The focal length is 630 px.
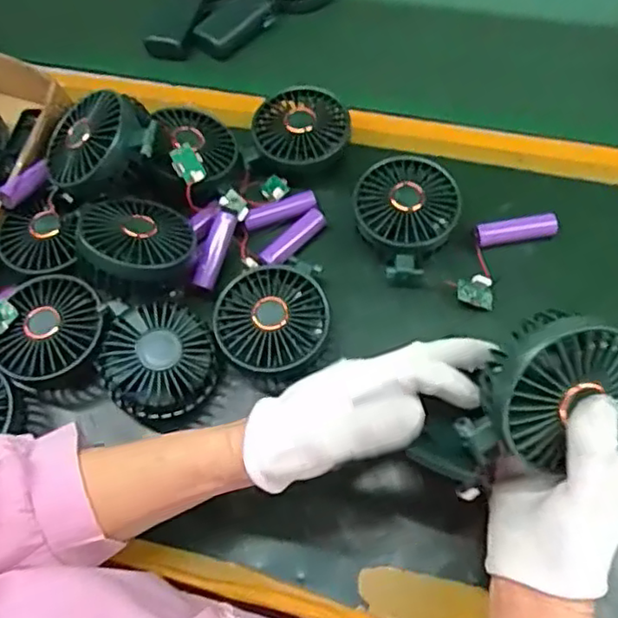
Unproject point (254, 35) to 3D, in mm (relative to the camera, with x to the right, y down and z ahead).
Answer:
(-59, -296, 671)

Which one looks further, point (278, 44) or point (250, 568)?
point (278, 44)

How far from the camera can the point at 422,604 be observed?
426mm

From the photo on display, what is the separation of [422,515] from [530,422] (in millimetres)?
150

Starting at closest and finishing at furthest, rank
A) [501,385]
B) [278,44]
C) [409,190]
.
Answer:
[501,385] → [409,190] → [278,44]

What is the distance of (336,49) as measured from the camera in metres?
0.681

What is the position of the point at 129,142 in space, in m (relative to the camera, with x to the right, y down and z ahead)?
(-0.136, -0.126, 0.476)

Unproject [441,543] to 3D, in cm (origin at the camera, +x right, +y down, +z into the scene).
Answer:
(9.1, 16.0, 44.4)

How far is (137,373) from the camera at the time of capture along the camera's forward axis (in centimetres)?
46.2

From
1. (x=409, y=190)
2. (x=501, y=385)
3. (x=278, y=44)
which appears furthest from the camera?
(x=278, y=44)

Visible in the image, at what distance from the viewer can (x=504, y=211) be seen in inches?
21.39

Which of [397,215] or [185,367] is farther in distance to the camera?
[397,215]

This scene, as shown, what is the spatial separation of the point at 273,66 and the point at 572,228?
0.360m

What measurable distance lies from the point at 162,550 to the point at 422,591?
17.7 cm

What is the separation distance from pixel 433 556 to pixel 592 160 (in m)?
0.363

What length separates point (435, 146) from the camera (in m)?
0.575

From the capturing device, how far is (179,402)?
0.467 m

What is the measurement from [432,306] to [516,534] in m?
0.211

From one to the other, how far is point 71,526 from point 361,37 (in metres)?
0.553

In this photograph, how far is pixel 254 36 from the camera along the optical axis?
2.202 ft

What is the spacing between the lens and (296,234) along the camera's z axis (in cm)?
54.4

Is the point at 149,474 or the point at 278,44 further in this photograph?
the point at 278,44

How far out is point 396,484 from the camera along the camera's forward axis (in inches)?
18.36
